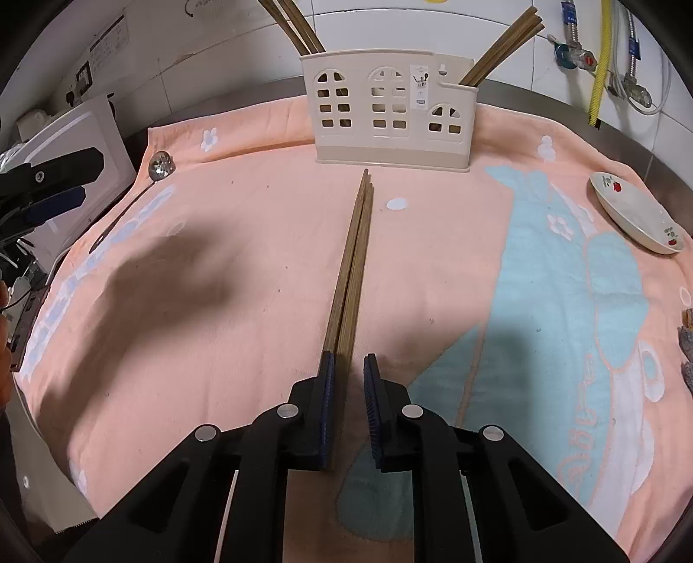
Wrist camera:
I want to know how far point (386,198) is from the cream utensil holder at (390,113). approximately 104 millimetres
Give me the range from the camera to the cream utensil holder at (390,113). approximately 235 millimetres
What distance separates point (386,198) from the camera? approximately 236 millimetres
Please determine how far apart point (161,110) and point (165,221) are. approximately 357 millimetres
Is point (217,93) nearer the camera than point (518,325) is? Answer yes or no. no
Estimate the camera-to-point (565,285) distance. approximately 151 millimetres
